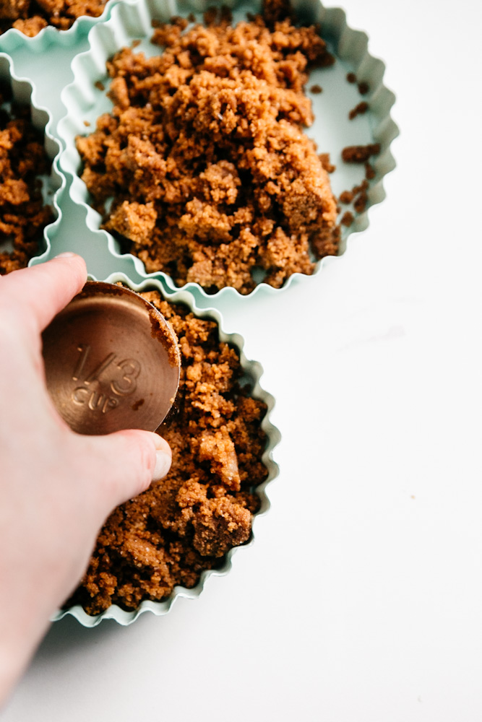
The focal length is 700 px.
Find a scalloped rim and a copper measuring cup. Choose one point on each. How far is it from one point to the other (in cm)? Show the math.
Scalloped rim: pixel (267, 460), depth ~ 22.9 cm
Copper measuring cup: pixel (111, 362), depth ~ 22.3 cm
Difference in the image plane ~ 6.0 cm
Depth difference = 22.9 - 22.3 = 0.6 cm
Distance = sqrt(difference in the image plane**2 + depth difference**2) = sqrt(6.0**2 + 0.6**2) = 6.0 cm
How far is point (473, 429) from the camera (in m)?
0.27
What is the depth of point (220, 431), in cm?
22.7
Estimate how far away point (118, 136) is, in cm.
24.5
